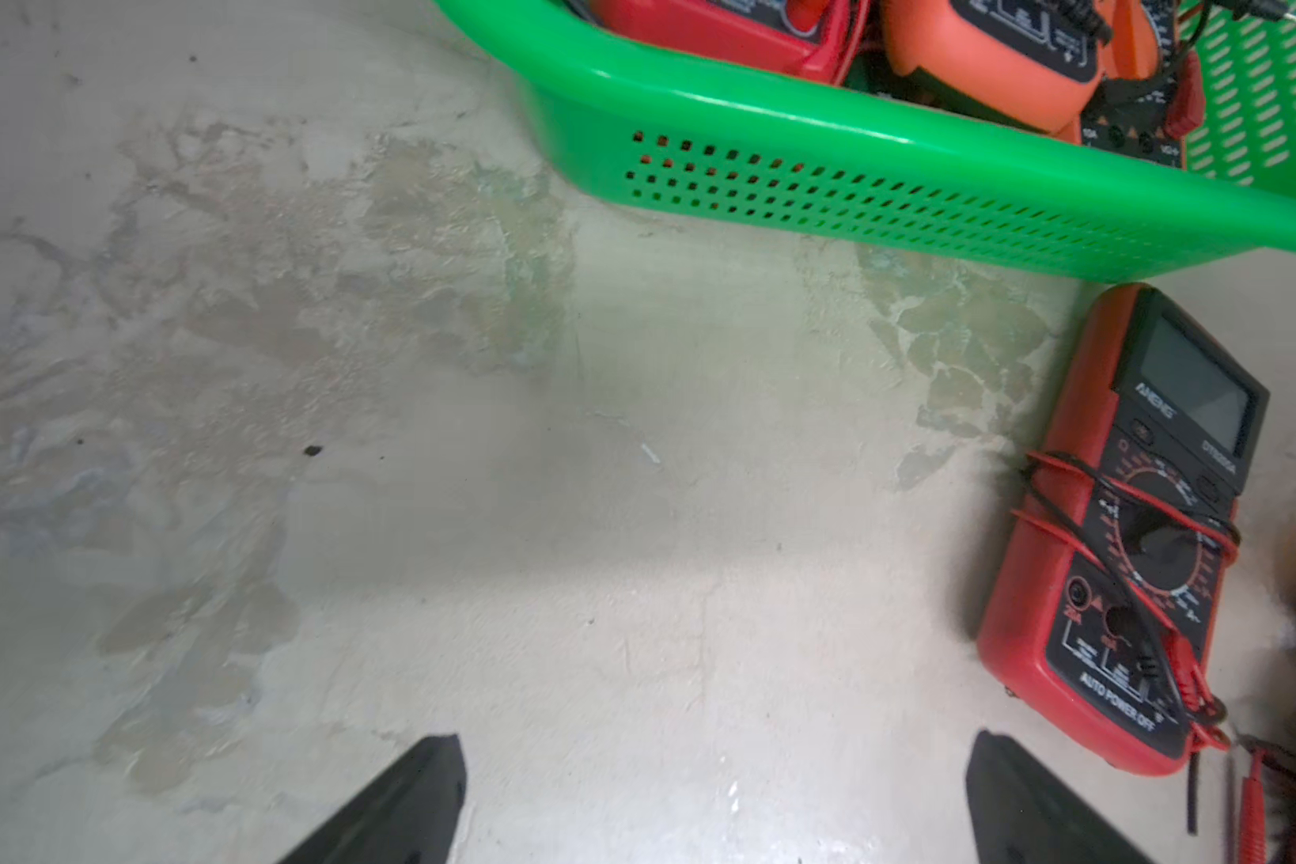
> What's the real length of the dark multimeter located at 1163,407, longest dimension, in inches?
Based on the photo, the length of the dark multimeter located at 1163,407 is estimated at 7.2 inches.
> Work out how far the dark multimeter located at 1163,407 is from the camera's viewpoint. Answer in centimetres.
The range from the camera to the dark multimeter located at 1163,407 is 22.9 centimetres.
